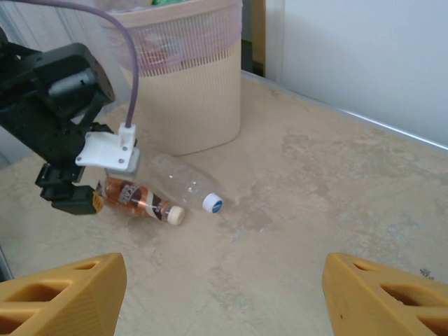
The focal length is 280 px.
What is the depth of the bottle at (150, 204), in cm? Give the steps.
Real size ≈ 16.4 cm
Edges: (97, 187), (184, 215)
Apparent size = sqrt((184 - 97)^2 + (215 - 187)^2) = 91 px
Distance from the camera = focal length * real size / apparent size = 280 * 16.4 / 91 = 50.5 cm
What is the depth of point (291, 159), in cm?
56.8
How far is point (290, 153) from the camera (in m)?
0.580
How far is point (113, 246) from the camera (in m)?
0.471
